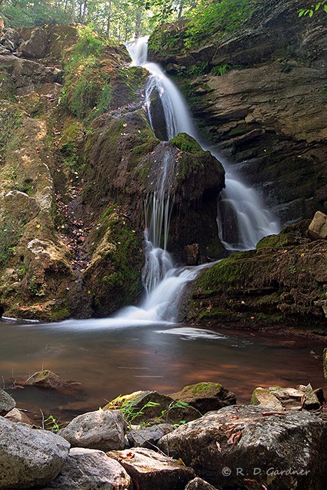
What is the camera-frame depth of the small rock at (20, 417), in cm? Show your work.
Edges: (9, 411), (32, 425)
Real size across the line of sight: about 19.5 cm
Size in the image = sqrt((32 - 9)^2 + (425 - 411)^2) = 27 px
Focal length: about 370 px
Distance = focal length * real size / size in the image = 370 * 19.5 / 27 = 267.2 cm
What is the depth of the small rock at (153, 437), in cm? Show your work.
Edges: (126, 435), (172, 430)
Real size across the line of sight: about 29.4 cm
Size in the image = sqrt((172 - 126)^2 + (435 - 430)^2) = 46 px
Distance = focal length * real size / size in the image = 370 * 29.4 / 46 = 236.5 cm
